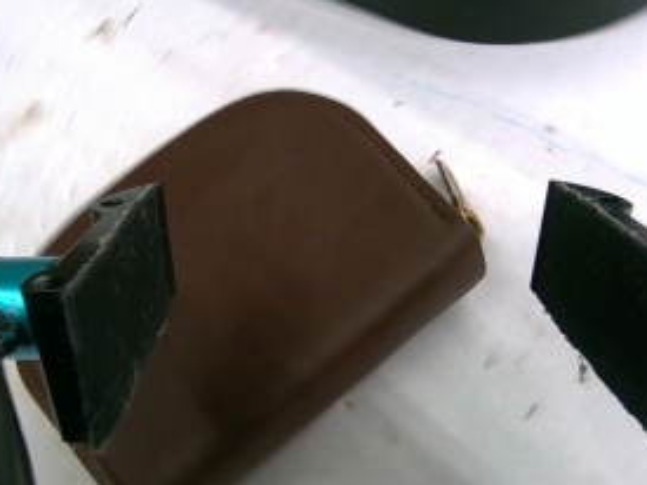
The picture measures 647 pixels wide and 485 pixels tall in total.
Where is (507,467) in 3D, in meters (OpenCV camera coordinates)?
(0.042, 0.051, 0.118)

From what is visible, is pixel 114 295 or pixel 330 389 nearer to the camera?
pixel 114 295

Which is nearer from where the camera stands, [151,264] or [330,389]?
[151,264]

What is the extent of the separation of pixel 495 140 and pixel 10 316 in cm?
14.0

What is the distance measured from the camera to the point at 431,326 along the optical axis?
13.6 cm

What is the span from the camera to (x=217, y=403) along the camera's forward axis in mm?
105

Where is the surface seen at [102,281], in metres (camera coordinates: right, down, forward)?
(-0.032, 0.006, 0.074)

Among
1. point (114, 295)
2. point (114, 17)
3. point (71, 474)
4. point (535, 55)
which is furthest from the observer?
point (114, 17)

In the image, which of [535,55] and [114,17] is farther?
[114,17]

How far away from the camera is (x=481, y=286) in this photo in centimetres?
14.0

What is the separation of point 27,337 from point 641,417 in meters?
0.09

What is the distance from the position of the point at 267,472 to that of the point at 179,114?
128 mm

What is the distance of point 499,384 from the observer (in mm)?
126

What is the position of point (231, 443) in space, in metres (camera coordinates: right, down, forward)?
(-0.019, 0.043, 0.107)

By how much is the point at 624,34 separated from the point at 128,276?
0.18 metres

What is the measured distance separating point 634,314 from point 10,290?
9.6cm

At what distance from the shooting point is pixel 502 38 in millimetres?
180

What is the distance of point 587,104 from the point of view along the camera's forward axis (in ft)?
0.54

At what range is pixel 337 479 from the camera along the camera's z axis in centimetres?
12.2

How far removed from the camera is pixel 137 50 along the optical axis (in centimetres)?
21.1

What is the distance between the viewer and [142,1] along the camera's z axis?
228 mm

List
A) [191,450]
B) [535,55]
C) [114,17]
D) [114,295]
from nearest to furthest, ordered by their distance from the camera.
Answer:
[114,295], [191,450], [535,55], [114,17]

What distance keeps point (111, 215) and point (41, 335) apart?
25 millimetres
